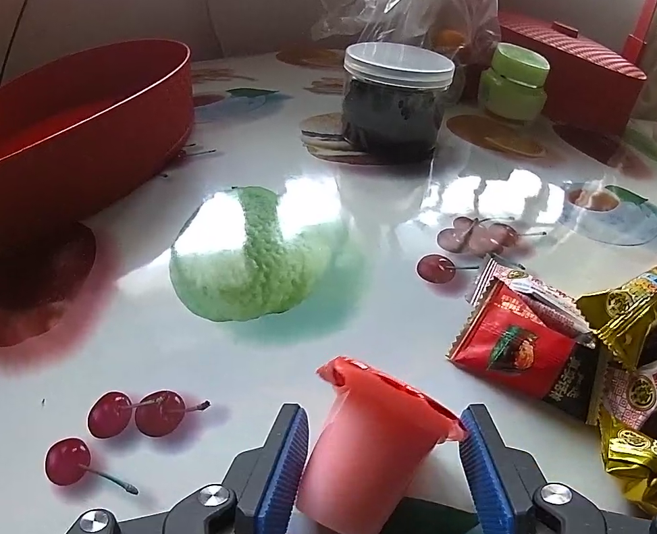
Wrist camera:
the fruit-print table at x=314, y=344 to the red case at x=572, y=54 dist (cm) ... 35.2
farther from lens, the fruit-print table at x=314, y=344 or the dark jar at x=396, y=103 ... dark jar
camera-nearest of the red case at x=572, y=54 and the red oval tub at x=65, y=142 ... red oval tub
the green pot at x=513, y=83 distance from the pink jelly cup at x=365, y=458 (cm) ... 31.4
foreground pick, the spot at x=359, y=275 vs the spot at x=382, y=467 ... spot at x=382, y=467
